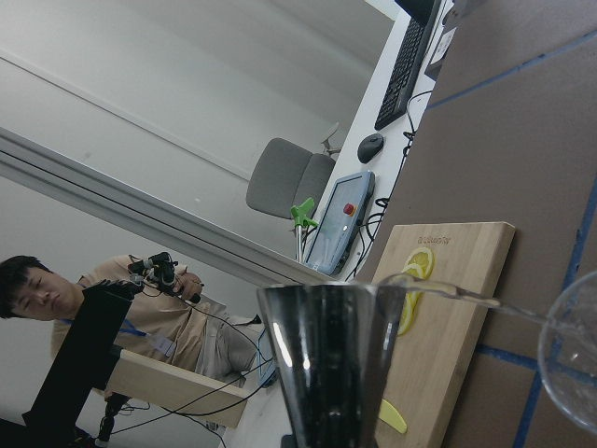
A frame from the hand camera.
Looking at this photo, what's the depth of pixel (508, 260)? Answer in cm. 47.9
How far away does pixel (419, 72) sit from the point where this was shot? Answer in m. 1.213
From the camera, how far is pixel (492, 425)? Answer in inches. 16.1
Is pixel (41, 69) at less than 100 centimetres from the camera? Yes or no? no
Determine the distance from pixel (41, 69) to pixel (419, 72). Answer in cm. 211.1
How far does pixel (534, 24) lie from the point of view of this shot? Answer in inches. 24.7
